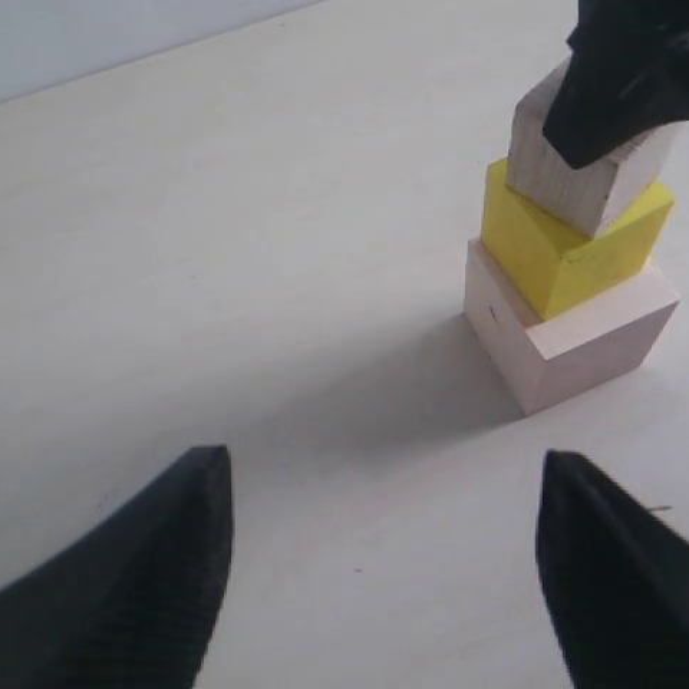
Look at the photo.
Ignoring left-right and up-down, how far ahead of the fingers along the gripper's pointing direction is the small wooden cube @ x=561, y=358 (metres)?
0.222 metres.
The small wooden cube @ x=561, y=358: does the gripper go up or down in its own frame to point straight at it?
Down.
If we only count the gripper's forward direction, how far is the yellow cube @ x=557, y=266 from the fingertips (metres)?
0.198 metres.
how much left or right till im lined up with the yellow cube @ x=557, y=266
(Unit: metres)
Right by 0.074 metres.
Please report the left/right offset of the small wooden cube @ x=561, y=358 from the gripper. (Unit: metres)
Right by 0.087 metres.
